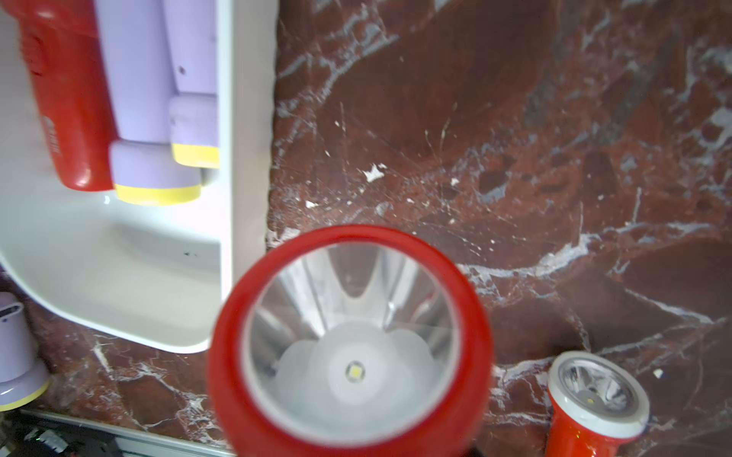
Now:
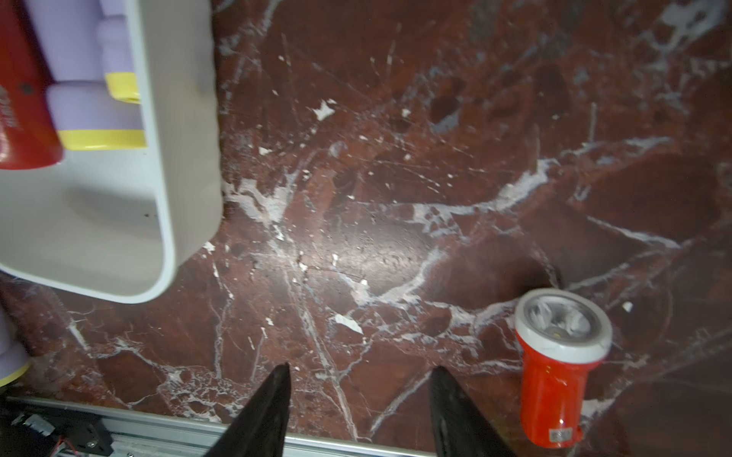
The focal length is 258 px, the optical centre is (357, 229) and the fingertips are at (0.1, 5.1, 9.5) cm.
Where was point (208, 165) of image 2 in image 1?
[260, 221]
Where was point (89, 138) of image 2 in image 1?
[139, 195]
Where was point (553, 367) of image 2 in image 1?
[584, 434]
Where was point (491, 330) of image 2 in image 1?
[520, 385]
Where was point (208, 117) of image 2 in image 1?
[264, 177]
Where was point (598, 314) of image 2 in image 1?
[634, 387]
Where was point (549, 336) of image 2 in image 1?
[586, 406]
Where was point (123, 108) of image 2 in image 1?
[181, 170]
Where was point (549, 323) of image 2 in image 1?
[583, 388]
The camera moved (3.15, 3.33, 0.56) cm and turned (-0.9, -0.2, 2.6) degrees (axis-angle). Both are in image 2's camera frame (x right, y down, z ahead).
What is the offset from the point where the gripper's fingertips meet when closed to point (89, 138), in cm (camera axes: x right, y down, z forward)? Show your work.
Same point in image 1: (139, 195)
Lens distortion: small
Without the rotation = (139, 195) rotated by (0.9, 0.2, -2.6) degrees = (139, 201)
Disparity in y = 201 − 138 = 63 px
Pixels from centre = 201 − 229 = -28 px
Depth = (focal length × move down − pixels from centre × move ahead) / disparity = (258 × 3.33 − (-28) × 0.56) / 63 = (859.14 − (-15.68)) / 63 = 874.82 / 63 = 13.9 cm
Right of the camera ≈ -14.4 cm
Down from the camera ≈ -4.6 cm
From the fingertips = (right, down, depth) − fingertips = (-14.4, -4.6, 13.9) − (0.1, 5.1, 9.5) = (-14.5, -9.7, 4.4) cm
Between the fingers? no
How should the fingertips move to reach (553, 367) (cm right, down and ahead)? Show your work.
Same point in image 1: (584, 434)
Lens distortion: small, but non-square pixels can throw off triangulation
Estimated depth ≈ 16.0 cm
Right of the camera ≈ 12.2 cm
Down from the camera ≈ 8.0 cm
From the fingertips = (right, down, depth) − fingertips = (12.2, 8.0, 16.0) − (0.1, 5.1, 9.5) = (12.1, 2.9, 6.5) cm
Between the fingers? no
